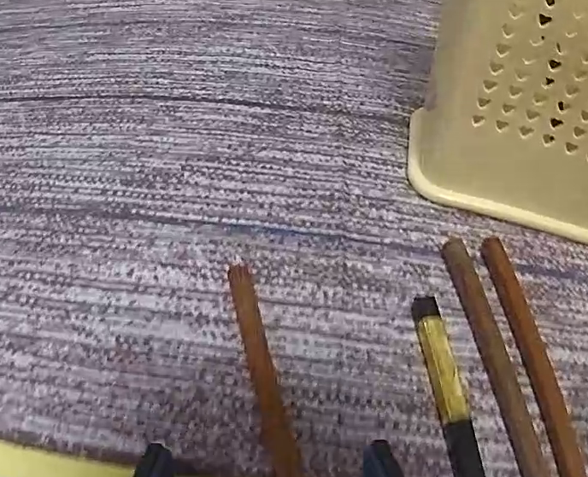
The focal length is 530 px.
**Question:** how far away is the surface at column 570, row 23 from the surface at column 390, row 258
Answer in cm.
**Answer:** Estimated: 9.7 centimetres.

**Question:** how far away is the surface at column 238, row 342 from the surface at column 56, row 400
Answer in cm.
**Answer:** Estimated: 5.4 centimetres.

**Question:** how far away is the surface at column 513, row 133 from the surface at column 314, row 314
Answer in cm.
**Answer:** Estimated: 9.2 centimetres.

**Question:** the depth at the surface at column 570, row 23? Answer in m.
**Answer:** I'd estimate 0.131 metres.

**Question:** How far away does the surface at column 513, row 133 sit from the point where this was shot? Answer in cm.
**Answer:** I'd estimate 16.7 centimetres.

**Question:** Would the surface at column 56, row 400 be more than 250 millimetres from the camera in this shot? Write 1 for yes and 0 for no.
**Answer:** 0

